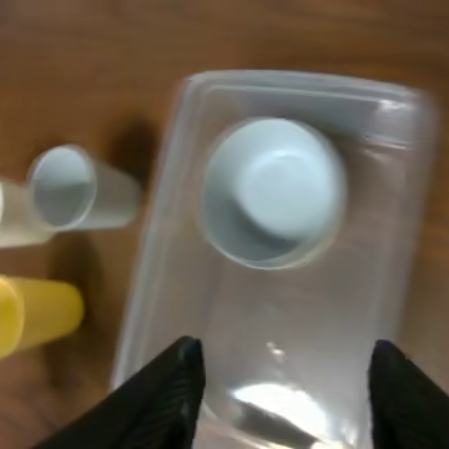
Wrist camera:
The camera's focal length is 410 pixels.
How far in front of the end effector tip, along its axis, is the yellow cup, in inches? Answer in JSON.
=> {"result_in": 8.8}
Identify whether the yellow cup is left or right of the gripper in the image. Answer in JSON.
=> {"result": "left"}
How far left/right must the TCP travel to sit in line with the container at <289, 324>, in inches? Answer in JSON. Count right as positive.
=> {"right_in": 0.2}
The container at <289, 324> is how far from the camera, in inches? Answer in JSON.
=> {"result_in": 14.5}
